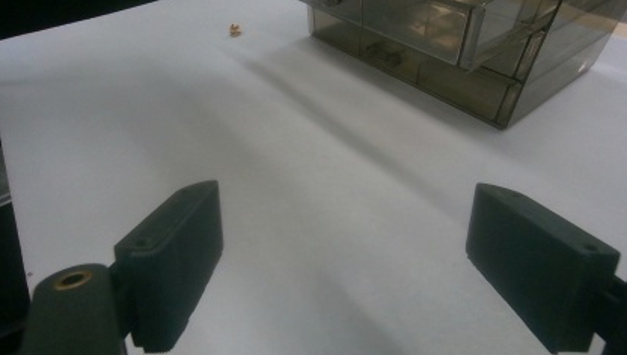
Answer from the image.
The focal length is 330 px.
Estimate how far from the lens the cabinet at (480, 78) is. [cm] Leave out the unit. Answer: 23.9
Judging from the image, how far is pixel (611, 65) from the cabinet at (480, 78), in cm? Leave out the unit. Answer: 16.7
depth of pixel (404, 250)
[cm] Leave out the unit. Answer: 18.2
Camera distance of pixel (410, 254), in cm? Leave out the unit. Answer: 18.0
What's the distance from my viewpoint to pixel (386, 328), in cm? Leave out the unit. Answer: 15.4
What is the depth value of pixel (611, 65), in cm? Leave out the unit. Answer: 29.9
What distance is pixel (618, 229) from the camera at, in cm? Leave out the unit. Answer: 18.5
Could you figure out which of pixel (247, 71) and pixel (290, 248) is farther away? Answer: pixel (247, 71)
